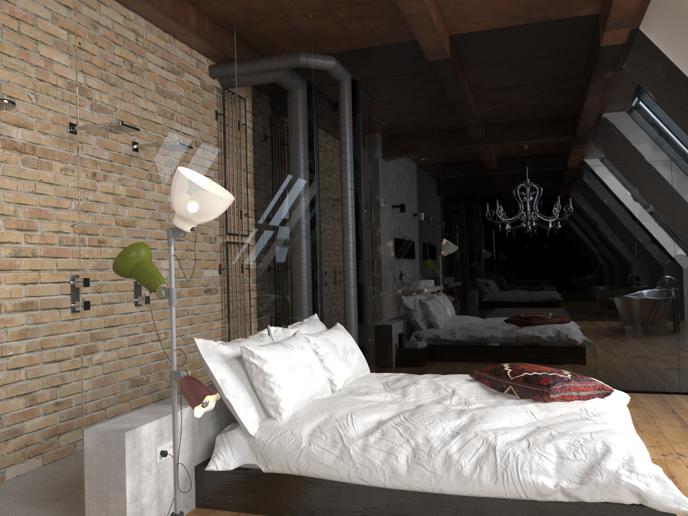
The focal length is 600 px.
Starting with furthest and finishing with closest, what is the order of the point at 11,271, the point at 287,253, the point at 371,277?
the point at 371,277
the point at 287,253
the point at 11,271

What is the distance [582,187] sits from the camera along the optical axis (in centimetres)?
535

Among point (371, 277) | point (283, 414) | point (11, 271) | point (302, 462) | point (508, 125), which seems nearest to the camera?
point (302, 462)

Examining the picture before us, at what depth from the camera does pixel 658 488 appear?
221cm

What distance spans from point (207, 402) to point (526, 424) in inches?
58.8

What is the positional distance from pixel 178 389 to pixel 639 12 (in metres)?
4.61

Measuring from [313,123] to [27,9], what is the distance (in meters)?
2.31

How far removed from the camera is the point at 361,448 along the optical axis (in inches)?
105

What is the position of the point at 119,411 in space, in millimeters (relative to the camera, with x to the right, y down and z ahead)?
(-1017, 697, 2703)

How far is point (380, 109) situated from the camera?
19.5 feet

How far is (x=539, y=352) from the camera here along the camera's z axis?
5.45 meters

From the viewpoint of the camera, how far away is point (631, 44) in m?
5.24

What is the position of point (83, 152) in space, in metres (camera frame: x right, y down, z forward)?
(-1.11, -0.45, 2.54)

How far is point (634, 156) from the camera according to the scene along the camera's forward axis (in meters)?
5.22

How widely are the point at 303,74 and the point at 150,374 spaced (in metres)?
3.02

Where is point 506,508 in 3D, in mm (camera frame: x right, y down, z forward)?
(663, 1026, 2436)

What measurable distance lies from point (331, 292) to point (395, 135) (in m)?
1.70

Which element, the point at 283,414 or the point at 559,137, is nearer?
the point at 283,414

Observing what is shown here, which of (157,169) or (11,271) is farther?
(11,271)

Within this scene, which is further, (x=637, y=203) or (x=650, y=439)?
(x=637, y=203)

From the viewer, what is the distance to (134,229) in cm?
284

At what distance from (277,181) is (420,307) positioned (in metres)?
2.12

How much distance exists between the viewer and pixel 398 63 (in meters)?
5.89
